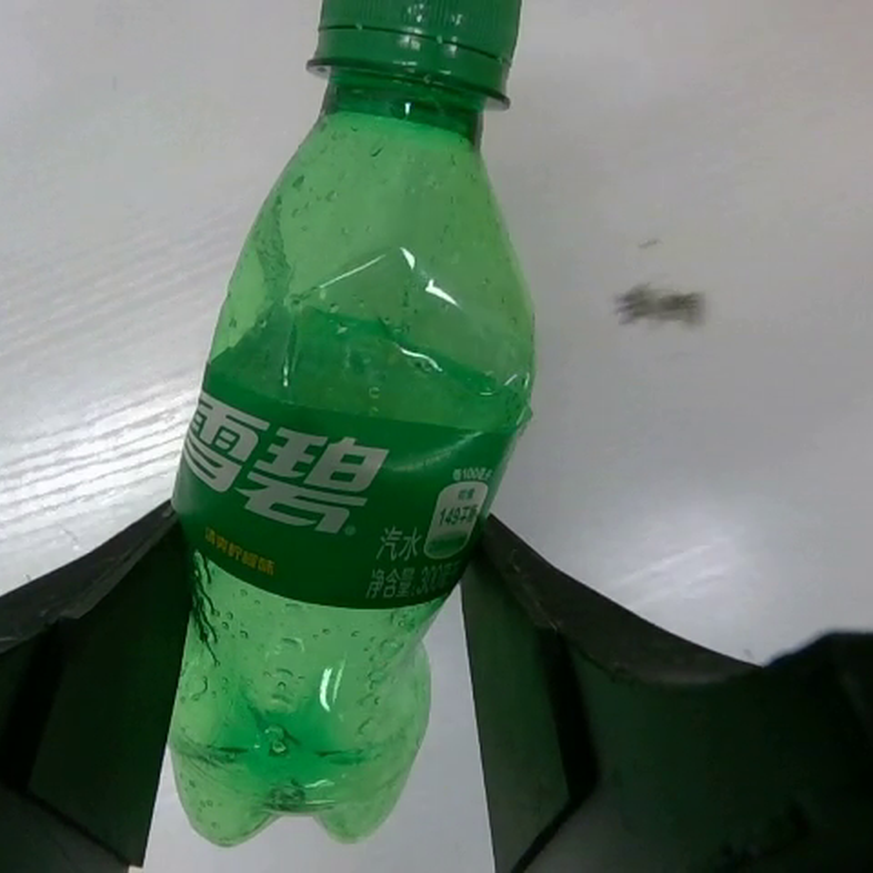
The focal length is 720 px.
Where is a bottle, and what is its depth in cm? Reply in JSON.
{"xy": [362, 413], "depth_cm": 10.5}
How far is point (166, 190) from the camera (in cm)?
23.1
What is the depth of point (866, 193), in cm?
24.4
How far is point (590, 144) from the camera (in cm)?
23.7
